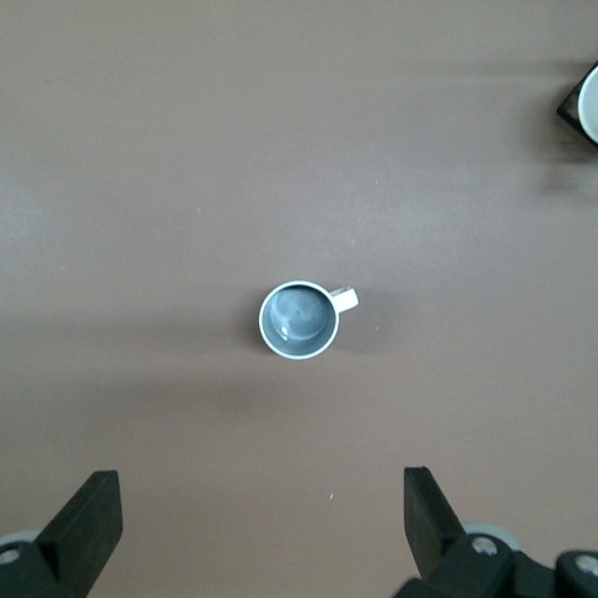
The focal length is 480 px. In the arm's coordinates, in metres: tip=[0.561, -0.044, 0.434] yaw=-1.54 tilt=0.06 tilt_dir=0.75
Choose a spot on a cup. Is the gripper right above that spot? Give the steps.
Cup: pixel (299, 312)
Going straight down, the gripper lands at: (297, 326)
Error right in the image ≈ 0.003 m
Error up in the image ≈ 0.017 m
Image right, in the arm's axes = (cos(yaw), sin(yaw)) = (cos(-1.54), sin(-1.54)) = (0.031, -1.000)
Image up, in the arm's axes = (-sin(yaw), cos(yaw)) = (1.000, 0.031)
Move = error right · image right + error up · image up = 0.003 · (0.031, -1.000) + 0.017 · (1.000, 0.031) = (0.017, -0.002) m
New position = tip + move = (0.561, -0.044) + (0.017, -0.002) = (0.578, -0.046) m
Length of the move = √(0.017² + (-0.002)²) = 0.017 m
Lined up (within 0.02 m)? 0.017 < 0.02, so yes
